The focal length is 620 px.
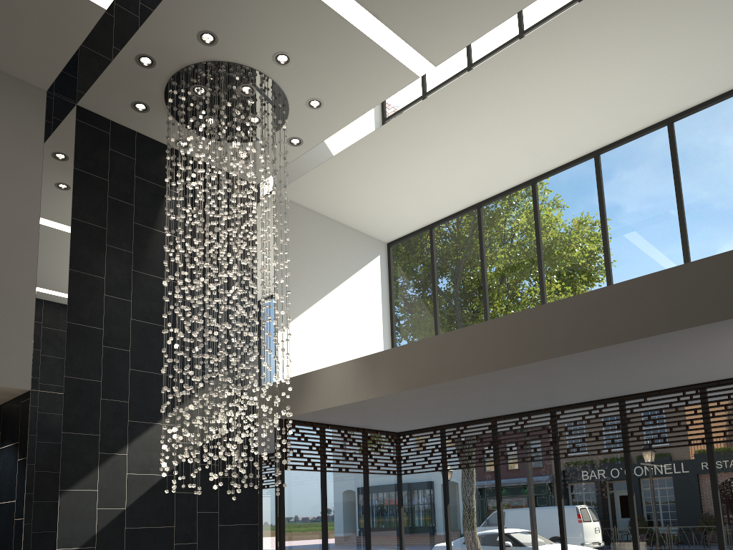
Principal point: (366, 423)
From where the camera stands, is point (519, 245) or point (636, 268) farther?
point (519, 245)

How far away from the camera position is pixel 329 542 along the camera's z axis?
27.3ft

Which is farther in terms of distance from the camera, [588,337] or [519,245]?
[519,245]

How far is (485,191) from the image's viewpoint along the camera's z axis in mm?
8586

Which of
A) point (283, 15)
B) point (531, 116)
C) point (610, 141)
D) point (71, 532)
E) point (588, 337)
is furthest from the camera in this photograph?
point (610, 141)

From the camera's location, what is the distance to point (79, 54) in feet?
19.3

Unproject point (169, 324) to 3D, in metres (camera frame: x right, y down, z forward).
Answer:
(-2.02, -1.01, 6.31)

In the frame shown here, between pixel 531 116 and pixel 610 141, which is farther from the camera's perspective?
pixel 610 141

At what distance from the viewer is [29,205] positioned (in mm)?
6067

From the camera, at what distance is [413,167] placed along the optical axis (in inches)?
312

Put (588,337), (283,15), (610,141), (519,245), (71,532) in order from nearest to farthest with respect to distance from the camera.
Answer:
(588,337)
(283,15)
(71,532)
(610,141)
(519,245)

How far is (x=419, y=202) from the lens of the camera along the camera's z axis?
8.81 meters

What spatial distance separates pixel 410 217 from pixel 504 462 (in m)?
3.93

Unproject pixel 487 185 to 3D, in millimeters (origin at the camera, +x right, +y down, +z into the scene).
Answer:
(1656, -3250, 8424)

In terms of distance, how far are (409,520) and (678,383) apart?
13.9ft

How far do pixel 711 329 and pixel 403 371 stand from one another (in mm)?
2899

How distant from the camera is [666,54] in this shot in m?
6.12

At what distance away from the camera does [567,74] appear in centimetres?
635

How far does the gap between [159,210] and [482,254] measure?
14.2 feet

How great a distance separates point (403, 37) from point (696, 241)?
3.81 m

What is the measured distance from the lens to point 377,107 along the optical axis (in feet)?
22.2

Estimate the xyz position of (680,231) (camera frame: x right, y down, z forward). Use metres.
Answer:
(3.51, -2.14, 6.91)

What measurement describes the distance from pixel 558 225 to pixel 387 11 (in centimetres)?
357
